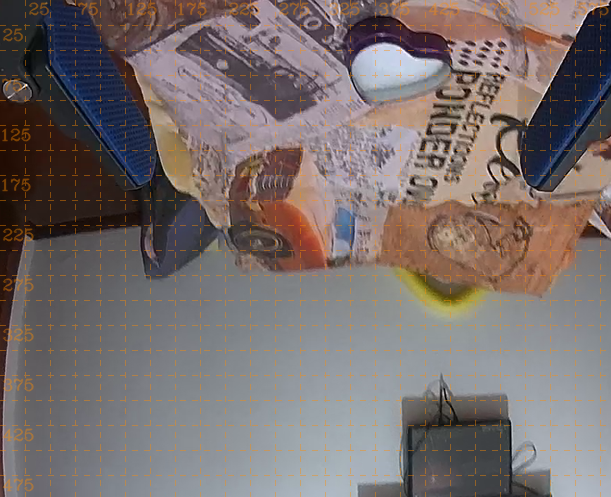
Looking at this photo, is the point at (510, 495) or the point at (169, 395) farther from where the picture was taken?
The point at (169, 395)
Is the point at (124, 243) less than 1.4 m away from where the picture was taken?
No
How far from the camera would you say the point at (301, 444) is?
1.50 m
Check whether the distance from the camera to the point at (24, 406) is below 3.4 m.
Yes
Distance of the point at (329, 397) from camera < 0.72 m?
No
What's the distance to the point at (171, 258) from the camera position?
1.63 m
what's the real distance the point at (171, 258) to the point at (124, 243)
0.46 m
